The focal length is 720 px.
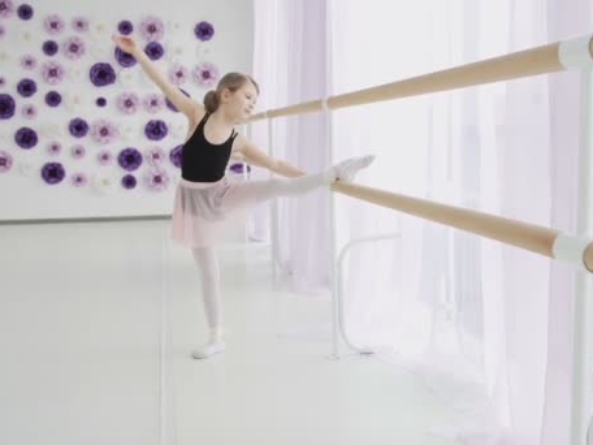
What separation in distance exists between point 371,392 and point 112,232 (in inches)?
143

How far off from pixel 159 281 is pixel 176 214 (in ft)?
4.00

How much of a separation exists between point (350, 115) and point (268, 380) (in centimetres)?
109

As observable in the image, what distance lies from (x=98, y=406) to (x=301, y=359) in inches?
25.2

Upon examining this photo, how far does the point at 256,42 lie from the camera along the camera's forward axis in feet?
16.9

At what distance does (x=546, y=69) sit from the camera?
932 millimetres

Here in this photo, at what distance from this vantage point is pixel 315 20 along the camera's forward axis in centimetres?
319

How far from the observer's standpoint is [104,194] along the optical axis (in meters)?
5.88

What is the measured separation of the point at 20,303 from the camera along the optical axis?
3.13 metres

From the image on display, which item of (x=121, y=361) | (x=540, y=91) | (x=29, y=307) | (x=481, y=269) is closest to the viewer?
(x=540, y=91)

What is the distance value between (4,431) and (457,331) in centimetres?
120

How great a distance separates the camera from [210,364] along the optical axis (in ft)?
7.44

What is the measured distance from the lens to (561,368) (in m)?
1.30

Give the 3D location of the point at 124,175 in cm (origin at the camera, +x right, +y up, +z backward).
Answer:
(-138, 38, -587)

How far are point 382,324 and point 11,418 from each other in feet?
3.90

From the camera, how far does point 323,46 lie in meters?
3.14

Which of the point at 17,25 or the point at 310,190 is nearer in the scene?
the point at 310,190

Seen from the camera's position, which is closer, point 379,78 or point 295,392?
point 295,392

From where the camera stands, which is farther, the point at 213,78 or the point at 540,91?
the point at 213,78

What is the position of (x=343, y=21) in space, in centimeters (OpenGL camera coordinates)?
(18, 77, -278)

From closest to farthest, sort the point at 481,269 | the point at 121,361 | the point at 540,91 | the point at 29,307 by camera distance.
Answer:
the point at 540,91 < the point at 481,269 < the point at 121,361 < the point at 29,307

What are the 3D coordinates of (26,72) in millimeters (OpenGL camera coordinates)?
(-2078, 1159, -5670)

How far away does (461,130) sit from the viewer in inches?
76.0
